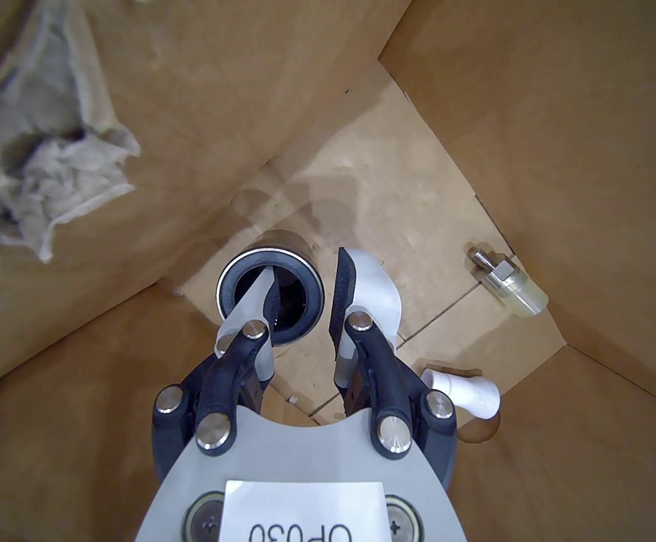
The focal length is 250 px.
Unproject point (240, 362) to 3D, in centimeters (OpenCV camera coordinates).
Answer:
(-2.1, 2.9, 7.7)

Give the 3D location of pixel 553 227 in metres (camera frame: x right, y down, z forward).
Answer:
(0.144, -0.024, 0.131)

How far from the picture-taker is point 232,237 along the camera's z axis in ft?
0.586

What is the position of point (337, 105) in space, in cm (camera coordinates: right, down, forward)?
(2.0, -10.8, 15.8)

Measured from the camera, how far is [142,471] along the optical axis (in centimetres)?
10.2

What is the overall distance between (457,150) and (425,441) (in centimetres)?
17.0

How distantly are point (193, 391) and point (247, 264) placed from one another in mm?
54

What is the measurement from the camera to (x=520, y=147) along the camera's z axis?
0.112m

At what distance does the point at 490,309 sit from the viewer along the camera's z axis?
0.197 meters

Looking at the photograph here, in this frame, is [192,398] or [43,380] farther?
[43,380]

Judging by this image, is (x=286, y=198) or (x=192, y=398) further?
(x=286, y=198)

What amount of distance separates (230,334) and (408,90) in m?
0.180

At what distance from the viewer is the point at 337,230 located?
0.180 meters

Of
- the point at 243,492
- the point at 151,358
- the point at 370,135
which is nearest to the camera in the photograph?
the point at 243,492

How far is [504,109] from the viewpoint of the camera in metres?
0.104

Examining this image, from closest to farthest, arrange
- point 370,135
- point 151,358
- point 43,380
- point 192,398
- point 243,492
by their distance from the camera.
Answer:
point 243,492, point 192,398, point 43,380, point 151,358, point 370,135

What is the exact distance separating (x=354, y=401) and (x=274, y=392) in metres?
0.144

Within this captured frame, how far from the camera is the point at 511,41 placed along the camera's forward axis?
79 mm

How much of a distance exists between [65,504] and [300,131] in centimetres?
19.7

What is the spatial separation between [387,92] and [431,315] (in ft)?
0.554

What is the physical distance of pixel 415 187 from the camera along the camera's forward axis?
17.3 cm

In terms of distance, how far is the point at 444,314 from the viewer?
0.648 feet
